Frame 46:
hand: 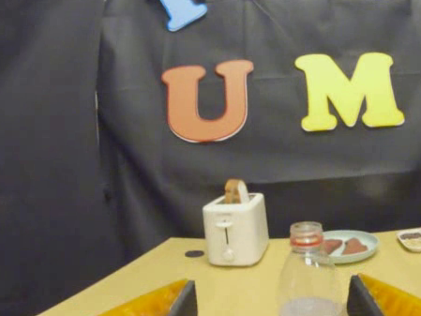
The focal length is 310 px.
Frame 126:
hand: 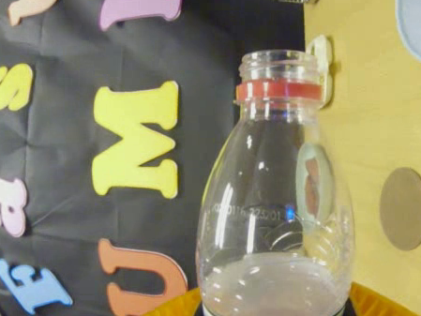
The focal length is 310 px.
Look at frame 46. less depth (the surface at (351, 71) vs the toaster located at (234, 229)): the toaster located at (234, 229)
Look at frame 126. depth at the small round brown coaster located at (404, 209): 0.30 metres
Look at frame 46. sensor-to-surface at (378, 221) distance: 0.85 metres
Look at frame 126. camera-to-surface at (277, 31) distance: 0.80 metres
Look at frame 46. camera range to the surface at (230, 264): 0.67 metres
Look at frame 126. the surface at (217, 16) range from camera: 0.83 metres
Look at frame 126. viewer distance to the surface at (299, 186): 0.09 metres
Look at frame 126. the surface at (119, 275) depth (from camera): 0.90 metres
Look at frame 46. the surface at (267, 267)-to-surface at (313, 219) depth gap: 0.26 metres
